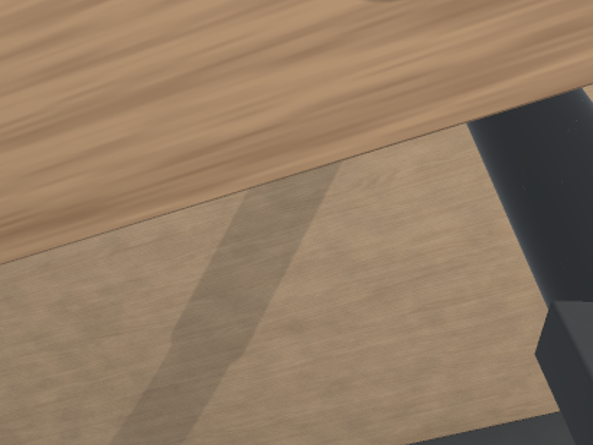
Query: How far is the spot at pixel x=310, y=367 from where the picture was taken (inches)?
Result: ~60.3 in
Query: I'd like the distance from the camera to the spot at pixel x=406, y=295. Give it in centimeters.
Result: ~143.7 cm
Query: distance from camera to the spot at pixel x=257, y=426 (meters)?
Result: ~1.621 m
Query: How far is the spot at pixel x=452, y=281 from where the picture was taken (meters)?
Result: ~1.422 m
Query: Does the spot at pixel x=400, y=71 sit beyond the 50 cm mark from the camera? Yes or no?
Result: no
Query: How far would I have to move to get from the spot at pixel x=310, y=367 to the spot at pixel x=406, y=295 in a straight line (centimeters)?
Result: ~23.3 cm
